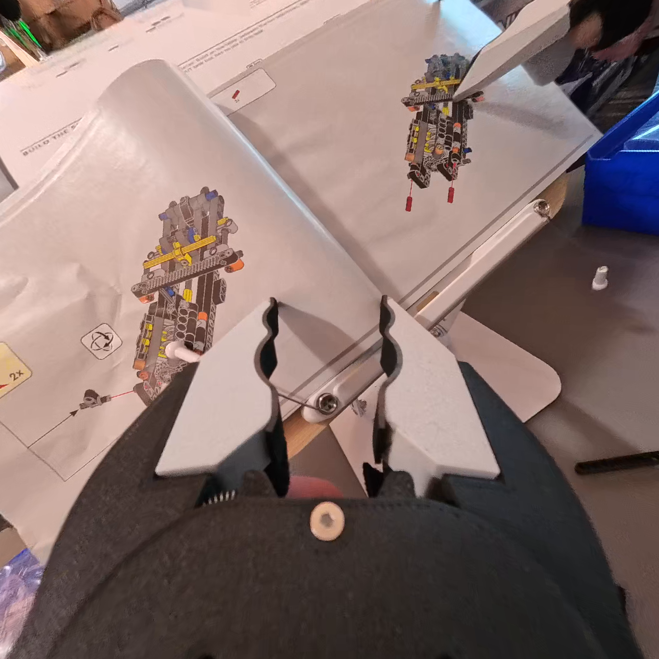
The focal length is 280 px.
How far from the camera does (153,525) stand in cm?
5.2

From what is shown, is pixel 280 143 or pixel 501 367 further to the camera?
pixel 501 367

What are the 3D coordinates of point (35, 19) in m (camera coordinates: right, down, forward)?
(-4.448, -4.687, 4.183)

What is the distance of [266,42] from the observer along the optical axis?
200 mm

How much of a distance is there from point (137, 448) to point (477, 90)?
278 mm

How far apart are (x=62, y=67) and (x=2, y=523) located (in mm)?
2343

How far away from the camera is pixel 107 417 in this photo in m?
0.154

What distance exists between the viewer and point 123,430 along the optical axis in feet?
0.499

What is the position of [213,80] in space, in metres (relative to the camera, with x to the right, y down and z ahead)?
(-0.079, -0.170, 0.189)

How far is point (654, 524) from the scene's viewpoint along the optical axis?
0.193 m

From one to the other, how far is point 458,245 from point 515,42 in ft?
0.409

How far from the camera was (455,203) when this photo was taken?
0.617ft

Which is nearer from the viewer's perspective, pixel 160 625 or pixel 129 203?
pixel 160 625

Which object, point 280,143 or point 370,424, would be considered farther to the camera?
point 370,424

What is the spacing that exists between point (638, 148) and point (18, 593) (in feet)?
2.504

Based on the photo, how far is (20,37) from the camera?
3.725 meters

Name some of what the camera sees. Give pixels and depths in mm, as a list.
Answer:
- white book stand (499, 246): 175 mm
- black rod (616, 463): 214 mm
- blue bin (624, 171): 311 mm
- open instruction booklet (321, 160): 182 mm
- small white peg (600, 278): 208 mm

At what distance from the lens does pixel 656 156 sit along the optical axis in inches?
11.14
